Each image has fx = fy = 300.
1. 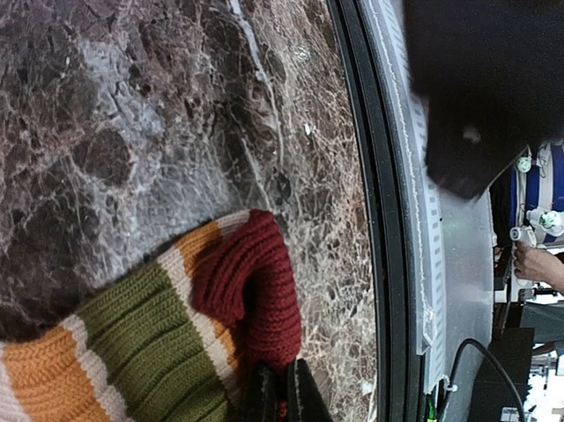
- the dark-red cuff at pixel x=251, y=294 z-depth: 9 centimetres
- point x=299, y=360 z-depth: 9 centimetres
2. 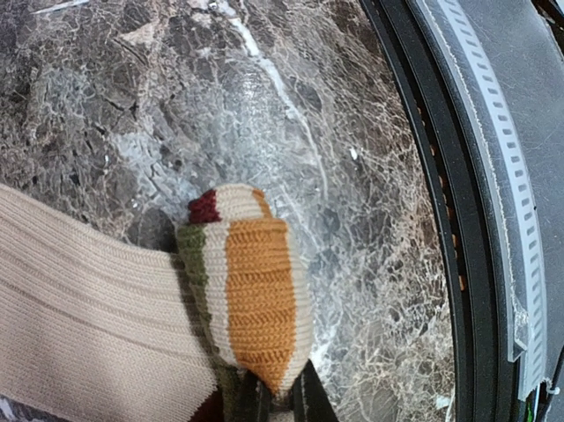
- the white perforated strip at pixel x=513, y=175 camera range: 17 centimetres
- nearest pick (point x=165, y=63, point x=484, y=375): point x=165, y=63
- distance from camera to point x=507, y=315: 15 centimetres
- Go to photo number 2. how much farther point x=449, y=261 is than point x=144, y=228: 4 centimetres
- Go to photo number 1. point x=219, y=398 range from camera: 8 centimetres
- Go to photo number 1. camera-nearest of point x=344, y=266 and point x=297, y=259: point x=297, y=259
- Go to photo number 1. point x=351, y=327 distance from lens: 14 centimetres
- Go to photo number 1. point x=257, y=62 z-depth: 12 centimetres
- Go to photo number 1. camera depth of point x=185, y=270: 8 centimetres
